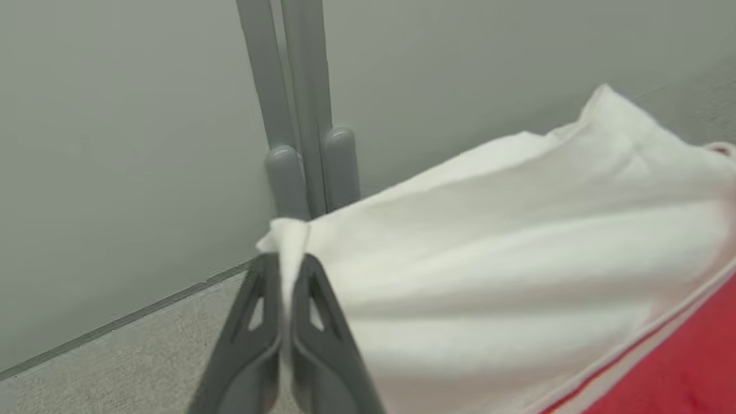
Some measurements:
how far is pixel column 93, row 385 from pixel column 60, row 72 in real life around 29.0 cm
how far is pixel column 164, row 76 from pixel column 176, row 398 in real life around 32.5 cm
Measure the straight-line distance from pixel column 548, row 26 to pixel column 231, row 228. around 45.8 cm
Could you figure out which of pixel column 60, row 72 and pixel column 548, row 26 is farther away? pixel column 548, row 26
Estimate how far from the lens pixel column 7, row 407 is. around 20.8 cm
